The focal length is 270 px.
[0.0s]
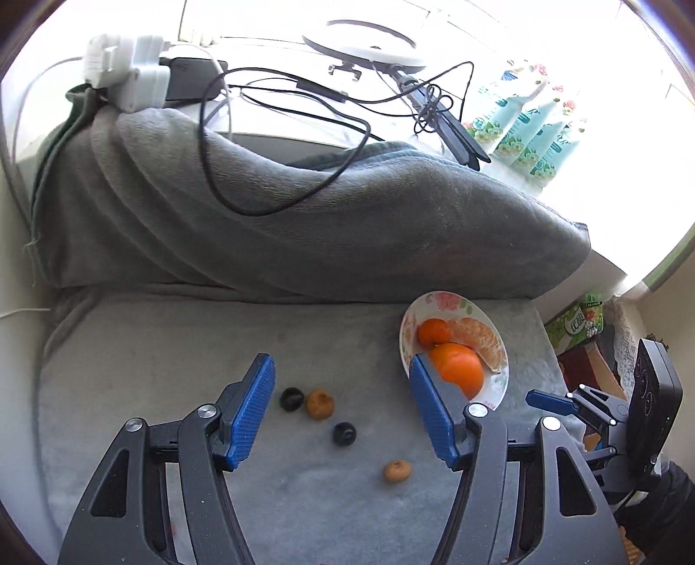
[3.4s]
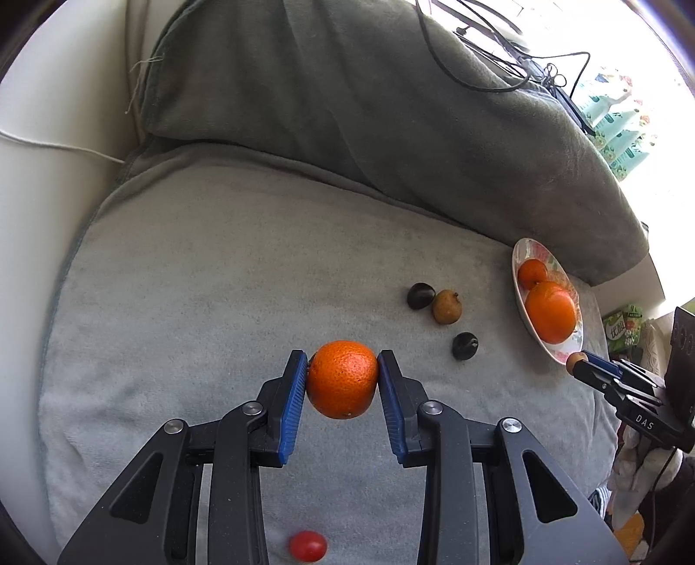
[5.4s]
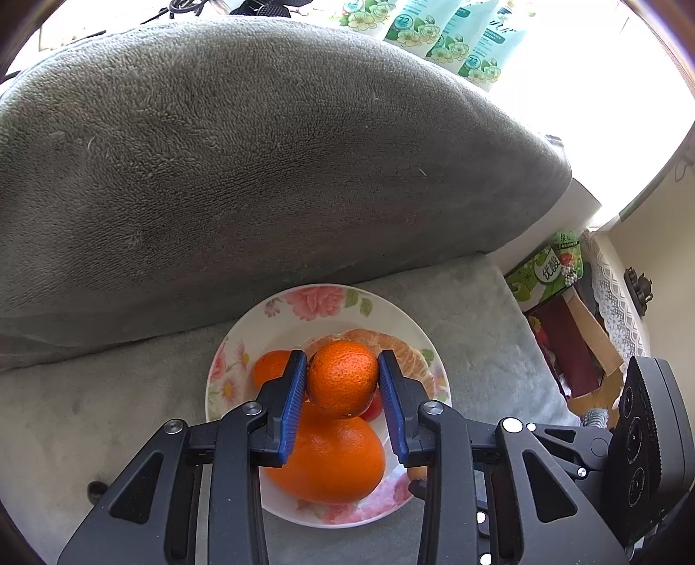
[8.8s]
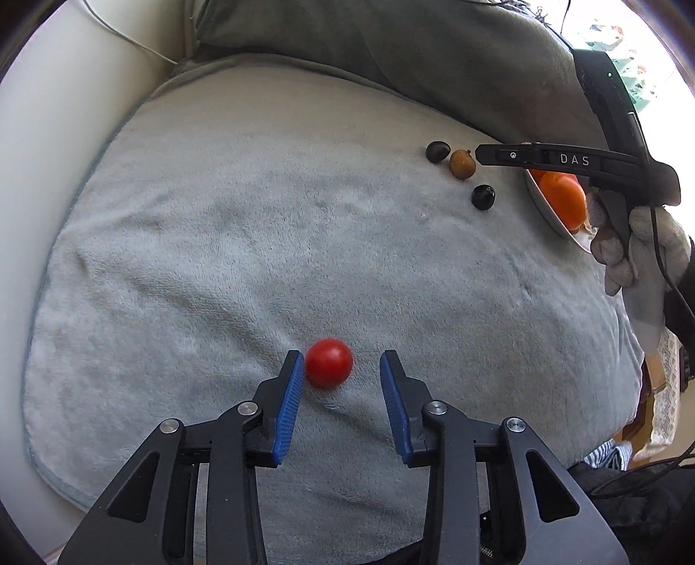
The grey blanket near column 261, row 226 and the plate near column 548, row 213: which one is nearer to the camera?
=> grey blanket
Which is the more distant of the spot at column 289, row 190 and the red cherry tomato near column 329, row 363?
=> spot at column 289, row 190
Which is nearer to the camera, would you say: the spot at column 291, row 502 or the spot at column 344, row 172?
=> spot at column 291, row 502
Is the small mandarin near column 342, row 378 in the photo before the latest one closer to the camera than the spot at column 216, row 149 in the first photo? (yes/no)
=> Yes.
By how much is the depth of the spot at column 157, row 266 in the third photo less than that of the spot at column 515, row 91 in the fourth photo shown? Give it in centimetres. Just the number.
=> 10.9
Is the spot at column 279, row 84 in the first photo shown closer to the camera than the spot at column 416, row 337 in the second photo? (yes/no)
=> No.
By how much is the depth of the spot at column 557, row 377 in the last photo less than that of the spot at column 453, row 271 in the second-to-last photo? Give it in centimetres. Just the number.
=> 13.2
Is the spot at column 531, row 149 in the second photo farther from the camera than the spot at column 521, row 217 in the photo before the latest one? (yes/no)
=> No.
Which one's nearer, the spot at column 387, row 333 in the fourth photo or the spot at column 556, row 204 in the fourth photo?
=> spot at column 387, row 333 in the fourth photo
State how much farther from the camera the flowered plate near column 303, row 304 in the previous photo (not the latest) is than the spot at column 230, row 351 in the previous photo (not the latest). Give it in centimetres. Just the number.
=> 3.8
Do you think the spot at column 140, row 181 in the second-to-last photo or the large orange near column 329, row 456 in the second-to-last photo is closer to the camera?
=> spot at column 140, row 181 in the second-to-last photo
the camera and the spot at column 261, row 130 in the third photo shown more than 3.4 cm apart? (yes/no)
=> Yes.
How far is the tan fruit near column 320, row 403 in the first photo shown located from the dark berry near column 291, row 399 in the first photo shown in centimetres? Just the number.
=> 2.7
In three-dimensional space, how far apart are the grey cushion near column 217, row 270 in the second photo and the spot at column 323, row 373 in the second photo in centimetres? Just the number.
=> 13.0
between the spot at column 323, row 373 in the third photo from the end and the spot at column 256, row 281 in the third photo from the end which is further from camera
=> spot at column 256, row 281 in the third photo from the end
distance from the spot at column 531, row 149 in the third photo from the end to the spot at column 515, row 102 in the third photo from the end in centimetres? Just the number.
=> 6.1
